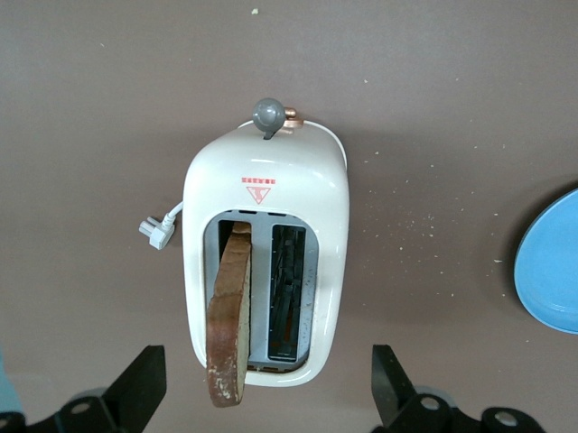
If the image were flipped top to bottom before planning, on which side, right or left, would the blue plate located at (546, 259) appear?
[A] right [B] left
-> A
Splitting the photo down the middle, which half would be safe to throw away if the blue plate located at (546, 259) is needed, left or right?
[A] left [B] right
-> A
